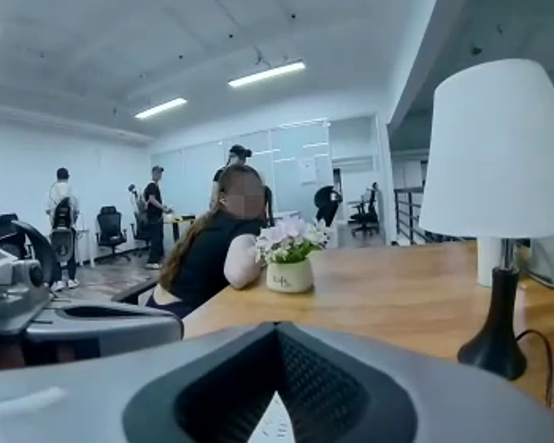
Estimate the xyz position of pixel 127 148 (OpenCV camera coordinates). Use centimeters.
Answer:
(-345.7, -164.9, 486.0)

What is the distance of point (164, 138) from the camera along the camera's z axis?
16.427 feet

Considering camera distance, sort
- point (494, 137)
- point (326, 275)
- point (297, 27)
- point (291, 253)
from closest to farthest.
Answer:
point (494, 137) < point (291, 253) < point (326, 275) < point (297, 27)

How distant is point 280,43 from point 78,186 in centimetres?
457.9

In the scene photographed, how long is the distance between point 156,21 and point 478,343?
165.98 inches

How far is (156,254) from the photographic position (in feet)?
14.309

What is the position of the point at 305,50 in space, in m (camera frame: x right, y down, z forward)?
(0.497, -2.958, 3.545)

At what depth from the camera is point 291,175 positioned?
421.3 cm

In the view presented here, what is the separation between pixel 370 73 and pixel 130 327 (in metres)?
4.529

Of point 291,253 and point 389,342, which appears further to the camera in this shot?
point 291,253

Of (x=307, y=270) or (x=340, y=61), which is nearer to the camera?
(x=307, y=270)

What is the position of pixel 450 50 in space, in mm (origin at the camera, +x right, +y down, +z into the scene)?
(2617, -2535, 2613)

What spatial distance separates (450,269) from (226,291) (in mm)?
632

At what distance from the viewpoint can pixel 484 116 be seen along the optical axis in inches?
6.53

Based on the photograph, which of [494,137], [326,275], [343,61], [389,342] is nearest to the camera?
[494,137]

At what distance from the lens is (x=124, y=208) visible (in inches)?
185.88

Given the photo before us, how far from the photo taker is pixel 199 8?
96.04 inches

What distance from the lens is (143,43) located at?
2907 millimetres

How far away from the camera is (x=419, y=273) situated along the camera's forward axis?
60.0 cm

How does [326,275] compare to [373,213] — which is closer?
[326,275]

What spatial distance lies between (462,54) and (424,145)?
8.243 ft

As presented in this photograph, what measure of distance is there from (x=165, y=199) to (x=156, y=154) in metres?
1.112

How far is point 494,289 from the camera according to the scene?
9.20 inches
